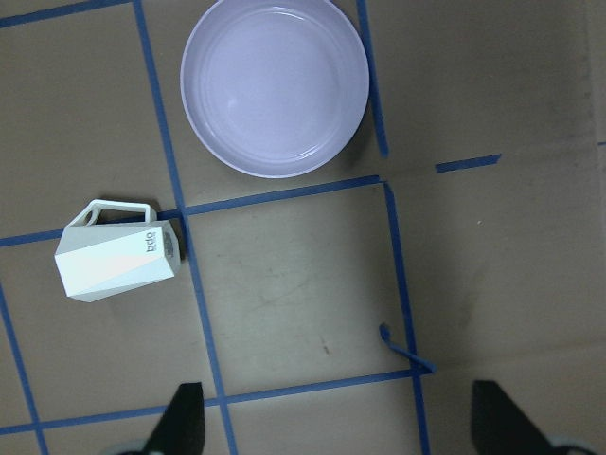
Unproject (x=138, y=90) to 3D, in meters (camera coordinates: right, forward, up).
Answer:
(-0.185, 0.487, 0.154)

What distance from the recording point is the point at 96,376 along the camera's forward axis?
1.768 feet

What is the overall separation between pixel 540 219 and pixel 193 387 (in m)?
0.475

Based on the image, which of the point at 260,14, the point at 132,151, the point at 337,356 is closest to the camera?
the point at 260,14

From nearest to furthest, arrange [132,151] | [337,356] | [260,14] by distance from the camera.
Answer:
1. [260,14]
2. [132,151]
3. [337,356]

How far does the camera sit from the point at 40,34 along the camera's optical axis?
48.0 centimetres

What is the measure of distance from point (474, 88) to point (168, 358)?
0.473m

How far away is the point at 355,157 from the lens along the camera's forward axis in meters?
0.493

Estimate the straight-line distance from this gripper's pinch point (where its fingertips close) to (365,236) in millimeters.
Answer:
354

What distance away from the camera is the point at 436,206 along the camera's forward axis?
499 millimetres

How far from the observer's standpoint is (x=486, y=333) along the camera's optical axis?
52.1cm

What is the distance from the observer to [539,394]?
1.745 ft

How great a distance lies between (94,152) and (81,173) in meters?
0.029

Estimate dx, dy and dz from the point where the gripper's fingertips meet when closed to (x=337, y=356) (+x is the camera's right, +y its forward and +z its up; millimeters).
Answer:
(26, 369, -96)

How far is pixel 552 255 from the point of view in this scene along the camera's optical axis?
1.659 feet

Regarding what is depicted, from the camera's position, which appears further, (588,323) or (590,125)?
(588,323)

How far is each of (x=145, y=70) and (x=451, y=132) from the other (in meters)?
0.344

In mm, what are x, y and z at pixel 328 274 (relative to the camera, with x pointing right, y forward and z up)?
(26, 514, -53)

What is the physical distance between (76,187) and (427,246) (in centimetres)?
41.0

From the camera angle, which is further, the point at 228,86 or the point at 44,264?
the point at 44,264

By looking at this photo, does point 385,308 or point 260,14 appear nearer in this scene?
point 260,14

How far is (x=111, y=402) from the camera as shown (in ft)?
1.783

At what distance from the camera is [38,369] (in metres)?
0.539

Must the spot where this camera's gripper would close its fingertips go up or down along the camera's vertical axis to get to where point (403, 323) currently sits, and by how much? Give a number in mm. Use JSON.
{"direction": "down", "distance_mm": 55}

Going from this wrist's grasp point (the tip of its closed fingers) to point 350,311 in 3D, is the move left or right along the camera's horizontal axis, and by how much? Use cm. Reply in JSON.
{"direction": "right", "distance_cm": 4.1}

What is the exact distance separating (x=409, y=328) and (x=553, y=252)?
186 millimetres

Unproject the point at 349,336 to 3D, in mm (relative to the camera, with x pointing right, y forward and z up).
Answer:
(53, 525, -129)
